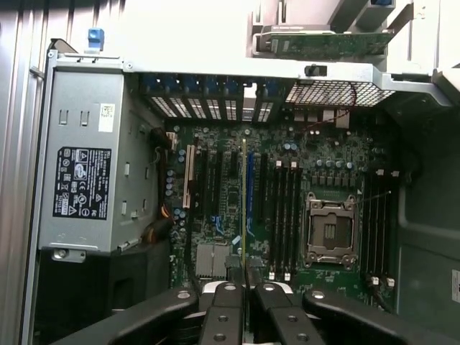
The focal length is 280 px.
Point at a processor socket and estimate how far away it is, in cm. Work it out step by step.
Location: (333, 226)
Edges: (331, 262), (332, 201)
Size in the image = sqrt((332 - 331)**2 + (262 - 201)**2) = 61 px
Real size ~ 8.2 cm
Distance from the camera = focal length * real size / size in the image = 280 * 8.2 / 61 = 37.6 cm
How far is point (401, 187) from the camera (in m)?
0.382
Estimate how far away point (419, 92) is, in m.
0.261
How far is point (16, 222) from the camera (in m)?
0.411
